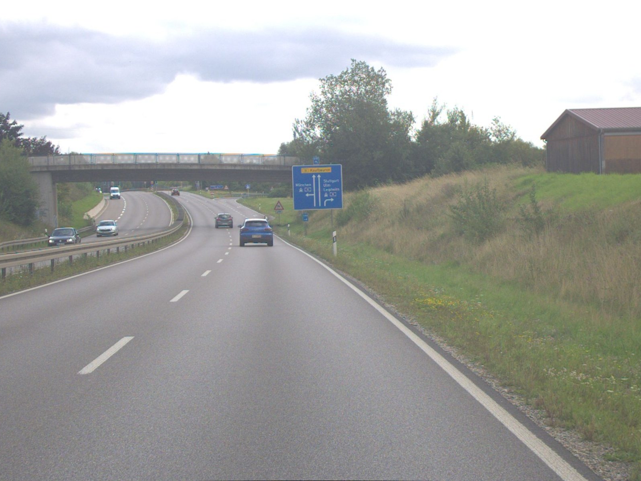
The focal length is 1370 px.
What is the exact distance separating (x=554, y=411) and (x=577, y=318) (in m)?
11.7

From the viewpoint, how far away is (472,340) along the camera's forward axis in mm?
17254

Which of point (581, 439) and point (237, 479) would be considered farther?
point (581, 439)

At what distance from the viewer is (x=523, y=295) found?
28152 mm

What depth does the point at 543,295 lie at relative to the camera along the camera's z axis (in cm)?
2718

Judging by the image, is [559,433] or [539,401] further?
[539,401]

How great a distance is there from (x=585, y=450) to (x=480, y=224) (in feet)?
135

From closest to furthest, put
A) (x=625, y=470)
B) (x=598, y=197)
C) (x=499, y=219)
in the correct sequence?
(x=625, y=470)
(x=598, y=197)
(x=499, y=219)

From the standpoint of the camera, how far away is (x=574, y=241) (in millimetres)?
33437

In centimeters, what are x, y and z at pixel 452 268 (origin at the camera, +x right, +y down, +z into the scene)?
(389, 82, 4043)

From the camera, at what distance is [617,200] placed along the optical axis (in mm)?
34188

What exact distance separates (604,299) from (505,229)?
18699 mm

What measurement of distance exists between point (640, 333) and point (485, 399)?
7862mm

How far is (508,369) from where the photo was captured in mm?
13848

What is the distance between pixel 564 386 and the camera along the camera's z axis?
12821 millimetres

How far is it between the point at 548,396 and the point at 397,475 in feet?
13.3

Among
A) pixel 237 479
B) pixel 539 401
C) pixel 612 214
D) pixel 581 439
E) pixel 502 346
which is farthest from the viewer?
pixel 612 214

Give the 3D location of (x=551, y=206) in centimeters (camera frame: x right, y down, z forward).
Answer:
(708, -103, 4219)

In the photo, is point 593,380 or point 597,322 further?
point 597,322

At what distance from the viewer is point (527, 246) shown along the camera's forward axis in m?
36.2

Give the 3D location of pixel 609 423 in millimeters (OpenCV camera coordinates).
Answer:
(2140, 1348, 10187)

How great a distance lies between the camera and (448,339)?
18008 millimetres

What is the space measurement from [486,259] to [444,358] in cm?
2414
